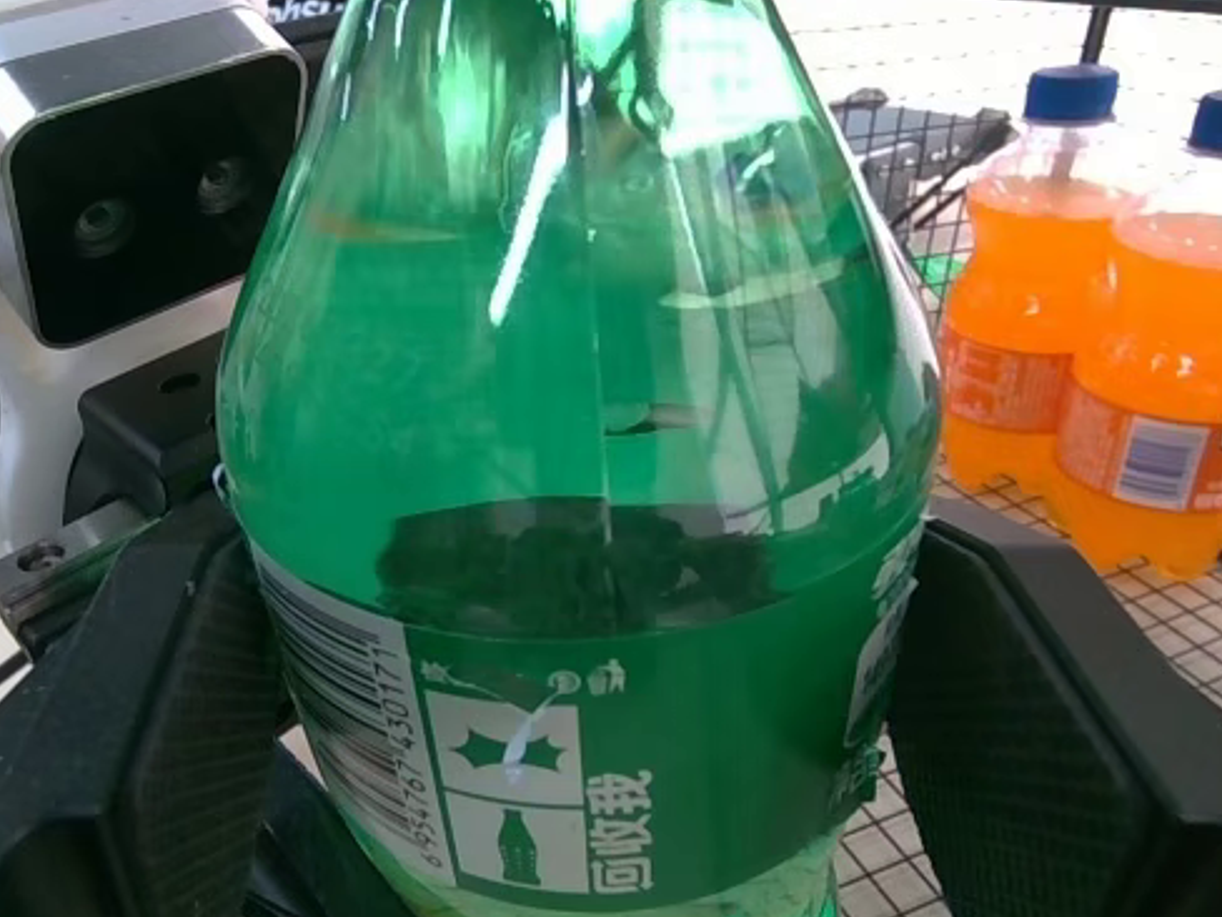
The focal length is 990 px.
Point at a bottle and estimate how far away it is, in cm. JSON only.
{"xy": [599, 572], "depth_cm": 6.2}
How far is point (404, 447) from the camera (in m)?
0.065
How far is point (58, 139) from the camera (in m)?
0.110
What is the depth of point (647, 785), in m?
0.071
